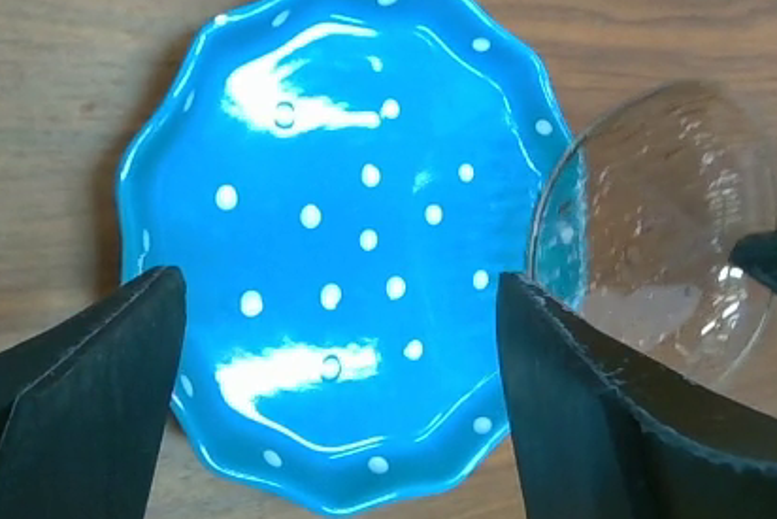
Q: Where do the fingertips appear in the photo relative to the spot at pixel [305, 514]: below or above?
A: Above.
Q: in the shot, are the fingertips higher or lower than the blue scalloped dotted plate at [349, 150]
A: Lower.
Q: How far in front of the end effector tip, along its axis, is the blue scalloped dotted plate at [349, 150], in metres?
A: 0.108 meters.
